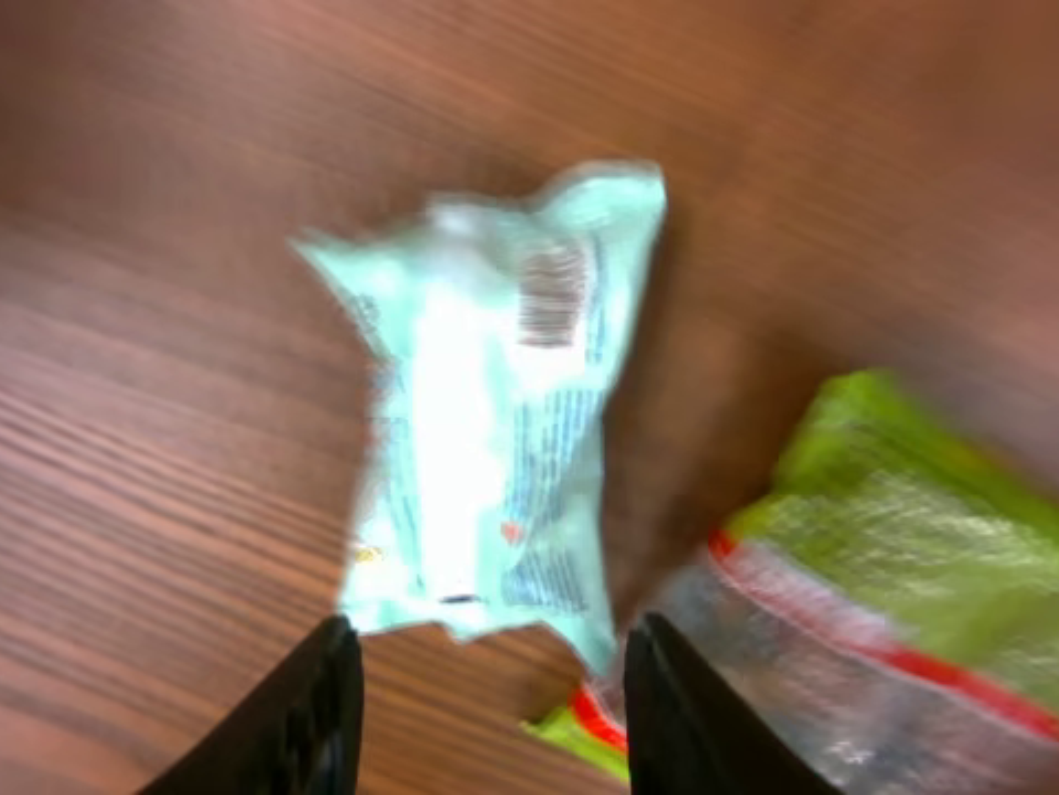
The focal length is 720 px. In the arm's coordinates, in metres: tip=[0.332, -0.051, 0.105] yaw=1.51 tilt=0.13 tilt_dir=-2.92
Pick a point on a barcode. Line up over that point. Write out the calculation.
Barcode: at (552, 272)
Spot straight below the gripper: (504, 453)
Gap right in the image ≈ 0.010 m
Gap up in the image ≈ 0.039 m
Image right, in the arm's axes = (cos(yaw), sin(yaw)) = (cos(1.51), sin(1.51)) = (0.061, 0.998)
Image up, in the arm's axes = (-sin(yaw), cos(yaw)) = (-0.998, 0.061)
Move = gap right × image right + gap up × image up = 0.010 × (0.061, 0.998) + 0.039 × (-0.998, 0.061) = (-0.038, 0.012) m
New position = tip + move = (0.332, -0.051) + (-0.038, 0.012) = (0.294, -0.039) m
Distance to move = √((-0.038)² + 0.012²) = 0.040 m
Lined up already (within 0.02 m)? 0.040 ≥ 0.02, so no
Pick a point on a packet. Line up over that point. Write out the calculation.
Packet: at (934, 626)
Spot straight below the gripper: (504, 453)
Gap right in the image ≈ 0.119 m
Gap up in the image ≈ -0.059 m
Image right, in the arm's axes = (cos(yaw), sin(yaw)) = (cos(1.51), sin(1.51)) = (0.061, 0.998)
Image up, in the arm's axes = (-sin(yaw), cos(yaw)) = (-0.998, 0.061)
Move = gap right × image right + gap up × image up = 0.119 × (0.061, 0.998) + (-0.059) × (-0.998, 0.061) = (0.066, 0.115) m
New position = tip + move = (0.332, -0.051) + (0.066, 0.115) = (0.398, 0.064) m
Distance to move = √(0.066² + 0.115²) = 0.133 m
Lined up already (within 0.02 m)? 0.133 ≥ 0.02, so no
